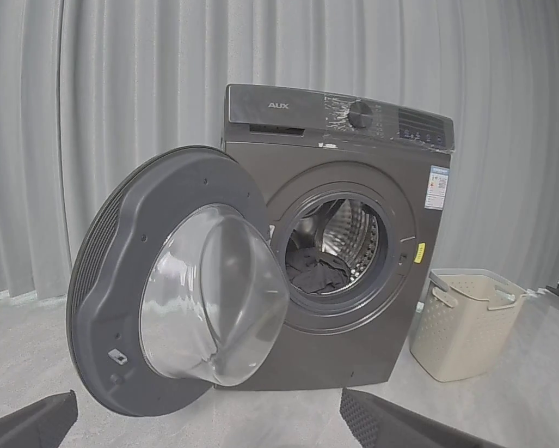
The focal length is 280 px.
### what depth is the point at (229, 410) at
around 70.9 centimetres

### Guess how far the point at (162, 260) is from the lens.
around 32.6 centimetres

### So how far is the point at (66, 248) from the point at (431, 405)?
around 152.9 centimetres

### how far is it the point at (162, 260) to the point at (204, 310)
around 8.2 centimetres

### Say the depth of the point at (204, 310).
around 32.7 centimetres

### What's the camera depth reading for the point at (66, 248)?
around 97.6 centimetres

### Could you estimate how far the point at (415, 29) is from the camera?
around 118.3 centimetres

### Depth of the point at (431, 405) from the viewer?
around 81.8 centimetres

